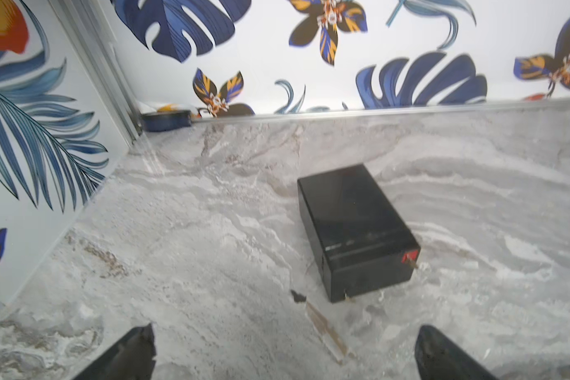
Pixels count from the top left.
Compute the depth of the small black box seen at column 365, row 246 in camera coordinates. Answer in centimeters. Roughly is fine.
21 centimeters or so.

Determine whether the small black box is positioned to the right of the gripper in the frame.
Yes

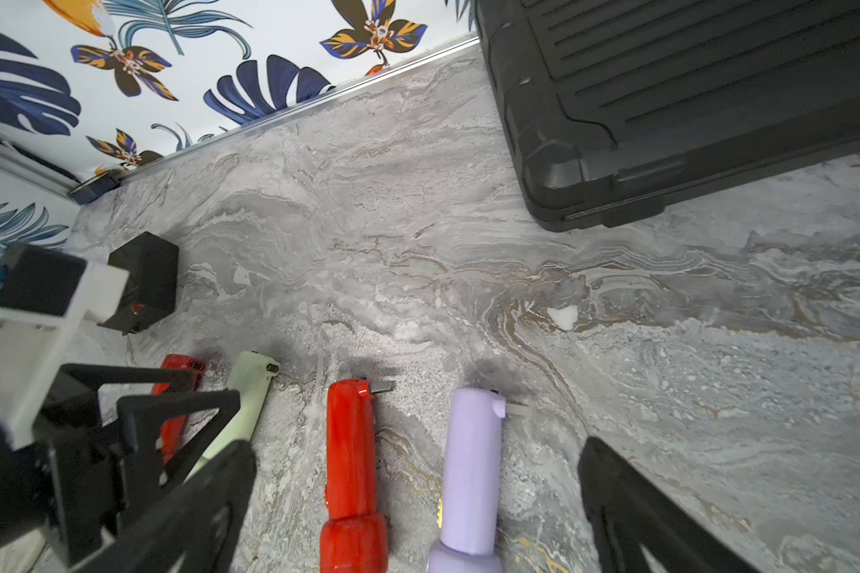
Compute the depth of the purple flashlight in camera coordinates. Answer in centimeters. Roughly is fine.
20 centimeters or so.

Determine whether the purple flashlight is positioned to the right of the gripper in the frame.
Yes

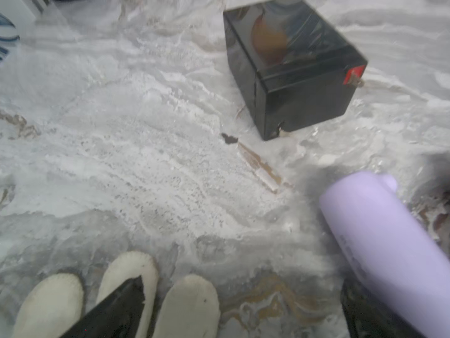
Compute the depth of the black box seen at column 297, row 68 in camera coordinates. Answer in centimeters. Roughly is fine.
14 centimeters or so.

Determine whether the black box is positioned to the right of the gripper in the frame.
Yes

